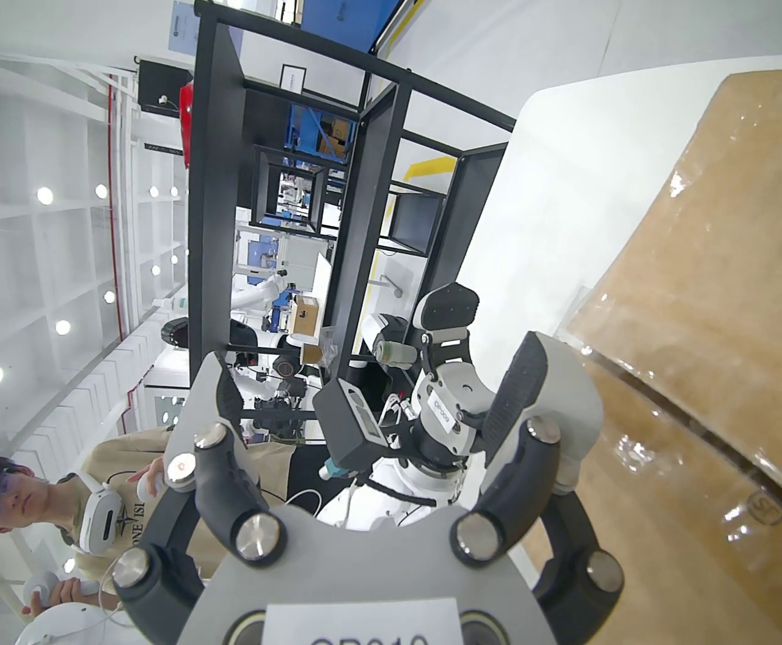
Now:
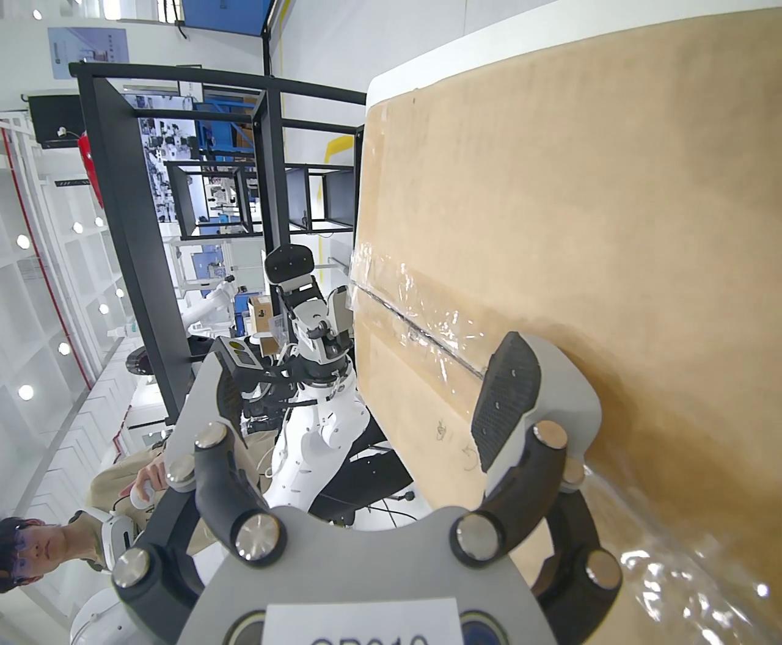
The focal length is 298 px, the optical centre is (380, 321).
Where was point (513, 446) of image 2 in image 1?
on the gripper
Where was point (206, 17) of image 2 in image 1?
[321, 26]
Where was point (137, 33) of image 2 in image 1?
hidden
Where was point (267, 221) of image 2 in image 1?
[344, 226]
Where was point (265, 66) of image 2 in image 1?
[364, 82]
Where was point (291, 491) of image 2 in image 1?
hidden
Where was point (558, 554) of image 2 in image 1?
on the gripper
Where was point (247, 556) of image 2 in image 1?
on the gripper
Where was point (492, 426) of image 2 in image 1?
on the gripper
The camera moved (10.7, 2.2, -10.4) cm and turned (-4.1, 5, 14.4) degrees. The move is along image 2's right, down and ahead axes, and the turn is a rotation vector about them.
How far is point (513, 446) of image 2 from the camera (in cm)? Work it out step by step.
Same point in image 1: it moves with the camera, so can't triangulate
Depth ≈ 7.5 cm
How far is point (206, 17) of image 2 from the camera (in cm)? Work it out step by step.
Same point in image 1: (321, 26)
Lens distortion: too large to triangulate
Depth ≈ 277.3 cm
